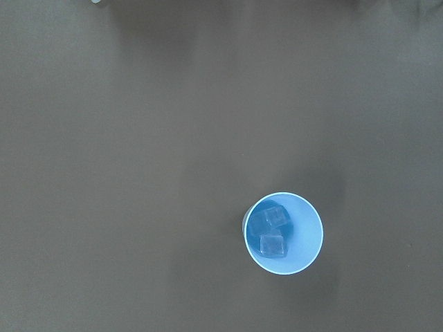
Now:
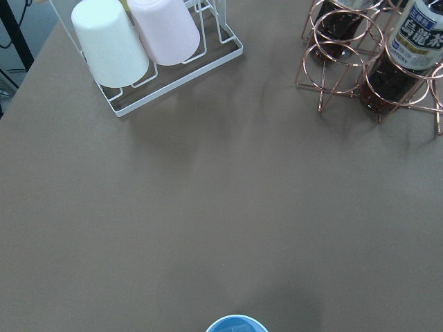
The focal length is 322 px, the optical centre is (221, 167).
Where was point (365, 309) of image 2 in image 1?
[385, 176]
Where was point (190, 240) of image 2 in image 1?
[206, 133]
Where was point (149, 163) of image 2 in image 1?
[144, 55]
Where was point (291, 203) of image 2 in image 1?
[306, 82]
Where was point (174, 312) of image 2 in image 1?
[202, 206]
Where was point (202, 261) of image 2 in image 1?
[222, 153]
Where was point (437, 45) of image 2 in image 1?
out of view
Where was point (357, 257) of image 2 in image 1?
[375, 129]
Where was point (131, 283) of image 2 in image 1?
[151, 185]
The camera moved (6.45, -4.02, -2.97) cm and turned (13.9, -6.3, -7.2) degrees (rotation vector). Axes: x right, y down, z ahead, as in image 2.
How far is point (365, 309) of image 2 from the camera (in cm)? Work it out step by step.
In image 1: (385, 176)
Lens distortion: small
With the camera's turn undone = (385, 176) rotated by (-13.9, 6.3, 7.2) degrees = (434, 285)
Disparity in x = 434 - 365 = 69 px
Pixels from centre = 434 - 221 = 213 px
Depth = (focal length * move right - pixels from centre * move ahead) / disparity = (322 * 6.45 - 213 * (-2.97)) / 69 = (2076.9 - (-632.61)) / 69 = 2709.51 / 69 = 39.3 cm
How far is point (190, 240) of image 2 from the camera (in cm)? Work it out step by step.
In image 1: (206, 133)
Lens distortion: small
With the camera's turn undone = (206, 133) rotated by (-13.9, 6.3, 7.2) degrees = (241, 212)
Disparity in x = 241 - 190 = 51 px
Pixels from centre = 241 - 221 = 20 px
Depth = (focal length * move right - pixels from centre * move ahead) / disparity = (322 * 6.45 - 20 * (-2.97)) / 51 = (2076.9 - (-59.4)) / 51 = 2136.3 / 51 = 41.9 cm
